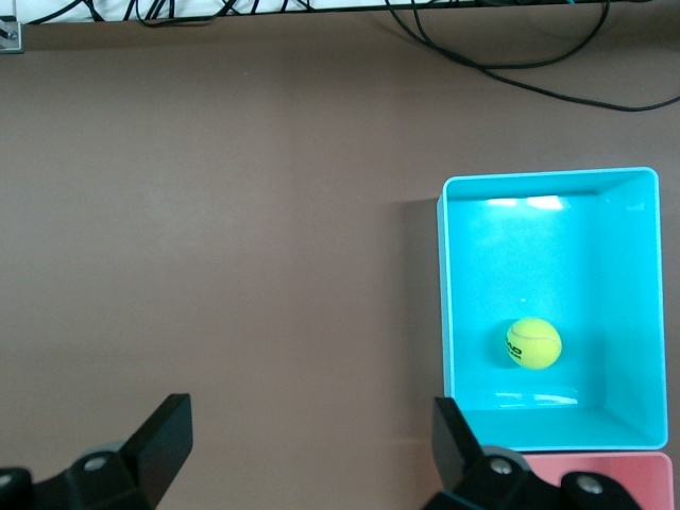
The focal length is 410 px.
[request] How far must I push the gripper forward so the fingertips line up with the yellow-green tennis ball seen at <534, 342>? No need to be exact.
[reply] 0.33 metres
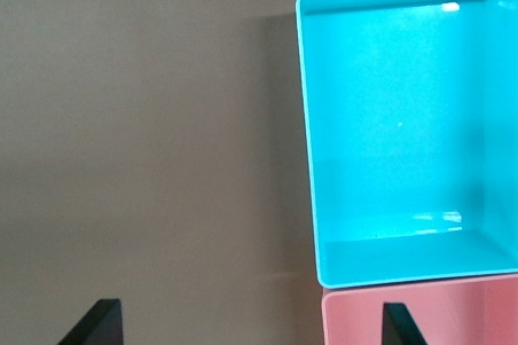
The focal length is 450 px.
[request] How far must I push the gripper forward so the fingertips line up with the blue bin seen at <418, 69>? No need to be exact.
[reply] 0.39 metres
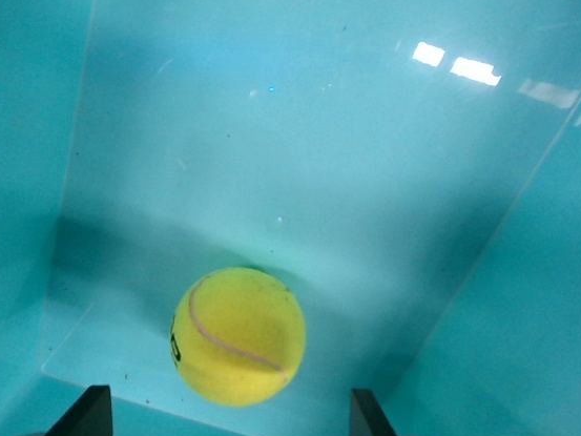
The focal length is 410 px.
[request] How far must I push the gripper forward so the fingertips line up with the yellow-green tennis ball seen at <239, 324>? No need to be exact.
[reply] 0.01 metres
